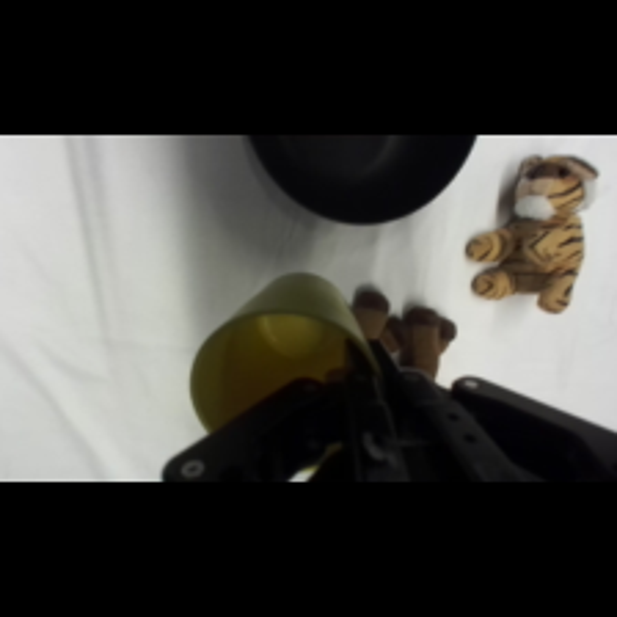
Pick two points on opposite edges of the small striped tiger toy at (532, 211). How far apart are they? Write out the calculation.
Actual size ~ 12.4 cm
Endpoints: (515, 294), (543, 159)
Size in the image = sqrt((543 - 515)**2 + (294 - 159)**2) = 138 px
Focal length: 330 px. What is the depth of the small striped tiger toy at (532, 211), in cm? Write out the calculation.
Distance from the camera = focal length * actual size / size in the image = 330 * 12.4 / 138 = 29.7 cm
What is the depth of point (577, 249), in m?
0.287
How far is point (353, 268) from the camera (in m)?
0.320
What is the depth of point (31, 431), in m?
0.306
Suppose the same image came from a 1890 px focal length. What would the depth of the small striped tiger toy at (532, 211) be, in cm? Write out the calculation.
Distance from the camera = focal length * actual size / size in the image = 1890 * 12.4 / 138 = 169.8 cm
